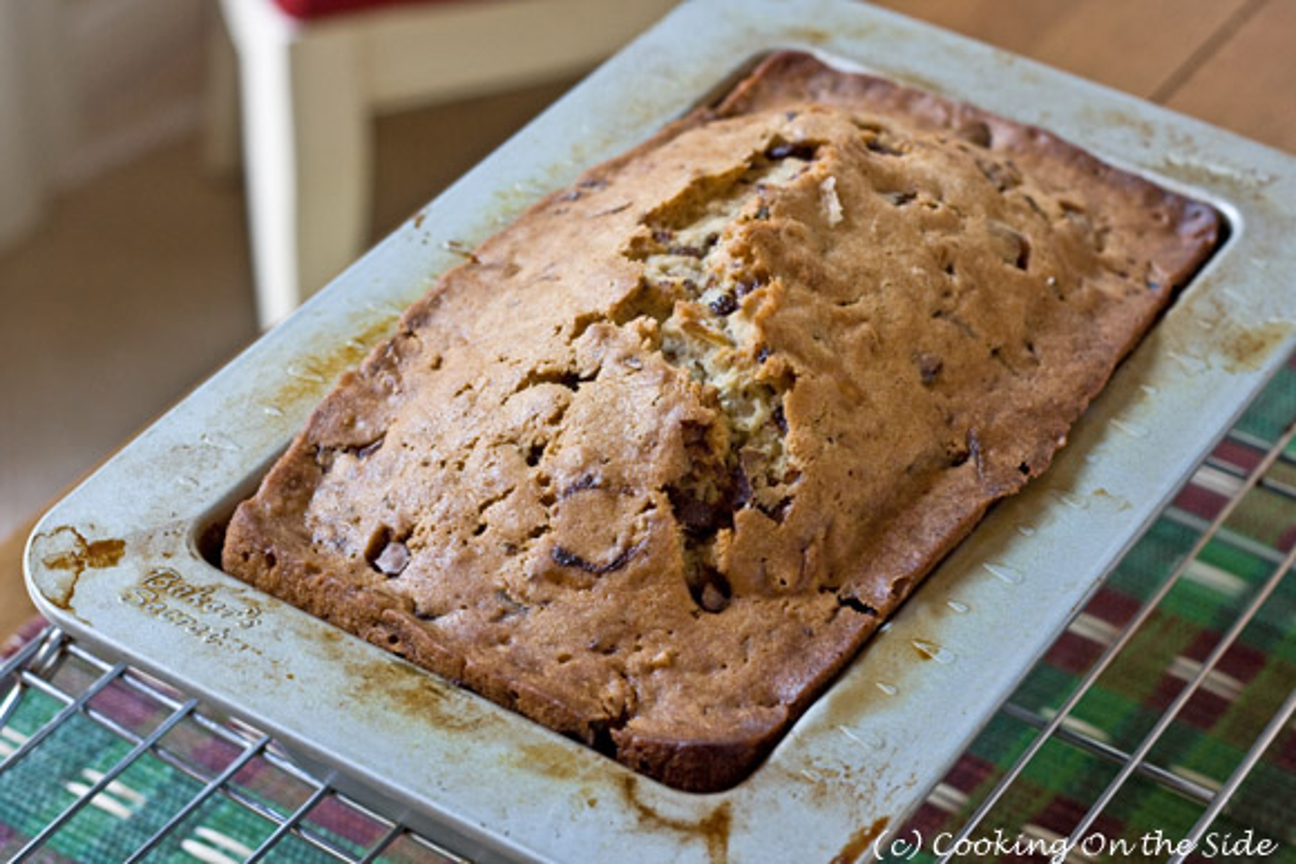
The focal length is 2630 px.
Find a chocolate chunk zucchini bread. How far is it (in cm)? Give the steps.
Location: (720, 409)
Endpoints: (325, 617), (1142, 181)
Apparent size = sqrt((1142 - 325)^2 + (617 - 181)^2) = 926 px
Real size ≈ 18.5 cm
Depth = focal length * real size / apparent size = 2630 * 18.5 / 926 = 52.5 cm
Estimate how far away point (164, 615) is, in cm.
49.5
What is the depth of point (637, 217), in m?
0.555
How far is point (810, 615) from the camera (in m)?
0.504
